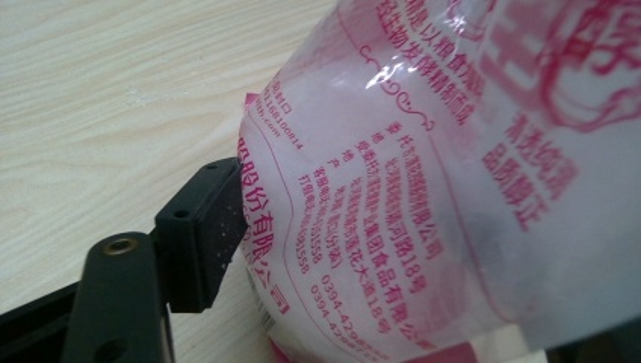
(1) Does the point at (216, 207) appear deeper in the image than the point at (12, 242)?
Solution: No.
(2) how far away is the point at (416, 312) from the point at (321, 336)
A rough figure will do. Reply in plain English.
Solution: The distance is about 3 centimetres.
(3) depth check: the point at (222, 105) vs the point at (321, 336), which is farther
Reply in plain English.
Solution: The more distant is the point at (222, 105).
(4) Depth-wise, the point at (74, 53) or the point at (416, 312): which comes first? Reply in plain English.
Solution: Closer: the point at (416, 312)
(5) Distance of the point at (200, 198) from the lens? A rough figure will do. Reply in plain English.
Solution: I'd estimate 8 centimetres.
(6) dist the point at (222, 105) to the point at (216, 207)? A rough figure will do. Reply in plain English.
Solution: Somewhere around 12 centimetres.
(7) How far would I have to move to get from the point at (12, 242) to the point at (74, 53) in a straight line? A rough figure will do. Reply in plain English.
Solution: Best guess: 12 centimetres.
